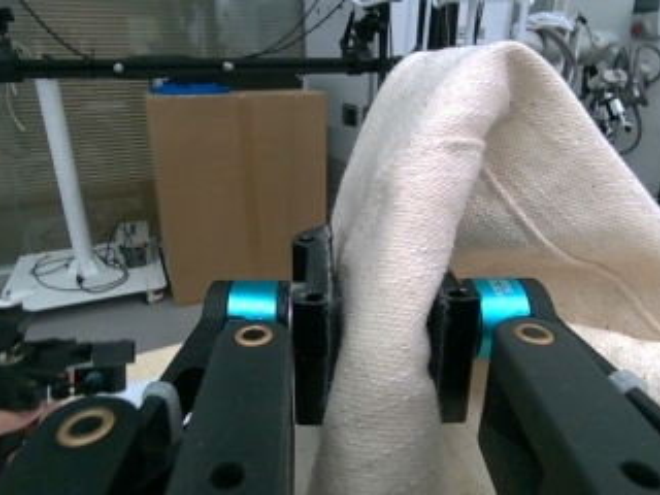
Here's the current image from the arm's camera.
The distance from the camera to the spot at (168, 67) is 1.037m.
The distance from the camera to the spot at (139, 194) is 2.519m.
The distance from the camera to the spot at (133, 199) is 2.510m.
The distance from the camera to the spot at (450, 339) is 0.084m.
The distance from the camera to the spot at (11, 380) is 0.352m.
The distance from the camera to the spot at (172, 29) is 2.271m.
